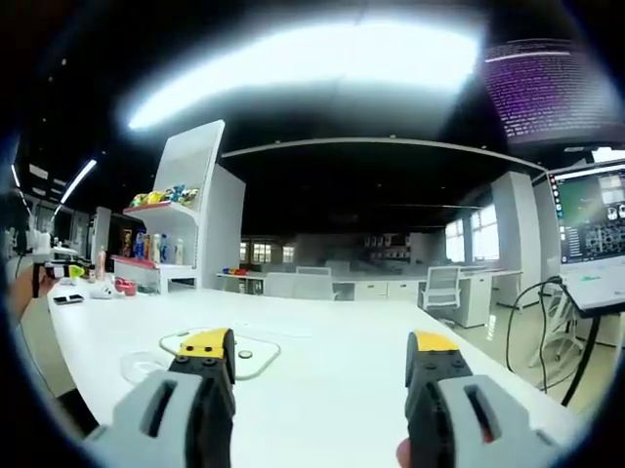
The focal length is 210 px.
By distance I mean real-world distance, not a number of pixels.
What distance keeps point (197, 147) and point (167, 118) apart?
1.83 metres

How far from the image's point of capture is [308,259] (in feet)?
13.89

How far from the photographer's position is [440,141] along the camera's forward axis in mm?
2597

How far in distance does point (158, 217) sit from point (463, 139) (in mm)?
3895

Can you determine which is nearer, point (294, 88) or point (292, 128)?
point (294, 88)

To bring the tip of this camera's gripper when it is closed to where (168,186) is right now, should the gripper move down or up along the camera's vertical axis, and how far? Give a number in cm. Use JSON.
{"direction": "up", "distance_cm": 45.1}

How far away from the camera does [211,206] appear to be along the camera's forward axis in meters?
2.90

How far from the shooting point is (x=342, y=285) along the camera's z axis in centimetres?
270.3

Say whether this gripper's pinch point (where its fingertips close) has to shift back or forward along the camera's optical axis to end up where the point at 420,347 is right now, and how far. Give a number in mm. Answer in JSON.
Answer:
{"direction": "back", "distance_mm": 49}

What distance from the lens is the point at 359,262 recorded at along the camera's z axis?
4191mm

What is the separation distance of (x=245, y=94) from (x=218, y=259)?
98.91 inches

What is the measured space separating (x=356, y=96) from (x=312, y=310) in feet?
8.05

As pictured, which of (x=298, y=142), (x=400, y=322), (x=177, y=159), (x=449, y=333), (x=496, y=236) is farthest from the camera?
(x=496, y=236)

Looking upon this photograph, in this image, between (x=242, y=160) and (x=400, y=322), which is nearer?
(x=400, y=322)

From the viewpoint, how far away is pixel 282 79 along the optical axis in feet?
6.15

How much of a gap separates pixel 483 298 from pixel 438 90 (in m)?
2.84

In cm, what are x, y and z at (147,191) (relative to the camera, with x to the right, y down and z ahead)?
(-407.6, -99.7, 342.4)

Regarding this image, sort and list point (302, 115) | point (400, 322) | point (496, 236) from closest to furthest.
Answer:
point (400, 322) → point (302, 115) → point (496, 236)

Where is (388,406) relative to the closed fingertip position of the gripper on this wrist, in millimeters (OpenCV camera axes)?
(88, 207, 93)

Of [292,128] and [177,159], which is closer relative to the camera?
[177,159]

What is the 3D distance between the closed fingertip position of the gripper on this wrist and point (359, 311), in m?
0.83

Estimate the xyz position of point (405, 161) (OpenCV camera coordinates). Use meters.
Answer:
(1.499, -1.327, 3.368)

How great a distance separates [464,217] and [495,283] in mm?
1907

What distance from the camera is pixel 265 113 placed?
2429 millimetres

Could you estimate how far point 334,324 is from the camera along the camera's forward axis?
0.69 meters

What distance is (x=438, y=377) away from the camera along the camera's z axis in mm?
54

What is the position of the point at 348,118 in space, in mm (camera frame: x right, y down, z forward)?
(347, -1612, 2527)
